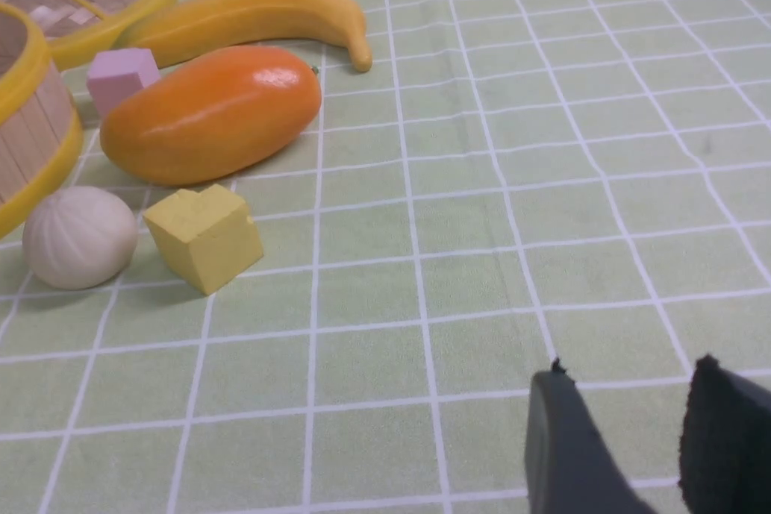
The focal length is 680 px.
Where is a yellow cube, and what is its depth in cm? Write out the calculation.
Location: (200, 224)
Endpoints: (181, 189), (231, 278)
Span in the image = sqrt((231 - 181)^2 + (278 - 189)^2) = 102 px
Real span: about 4.7 cm
Depth = focal length * real span / span in the image = 680 * 4.7 / 102 = 31.3 cm
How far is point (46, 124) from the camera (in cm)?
37.9
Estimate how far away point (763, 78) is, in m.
0.383
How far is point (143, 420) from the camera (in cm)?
26.6
